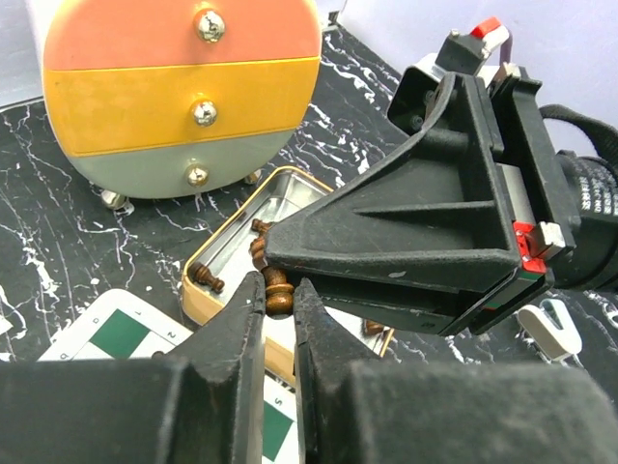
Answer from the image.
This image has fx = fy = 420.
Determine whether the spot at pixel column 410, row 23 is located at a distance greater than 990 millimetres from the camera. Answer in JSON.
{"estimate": false}
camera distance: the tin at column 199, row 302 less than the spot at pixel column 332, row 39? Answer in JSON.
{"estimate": true}
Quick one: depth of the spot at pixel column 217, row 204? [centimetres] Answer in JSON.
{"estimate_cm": 46.4}
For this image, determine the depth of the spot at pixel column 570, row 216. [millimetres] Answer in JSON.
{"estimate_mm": 143}
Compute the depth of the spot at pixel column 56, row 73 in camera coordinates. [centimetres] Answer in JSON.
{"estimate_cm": 27.5}
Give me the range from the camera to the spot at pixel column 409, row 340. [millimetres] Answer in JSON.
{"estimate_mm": 431}
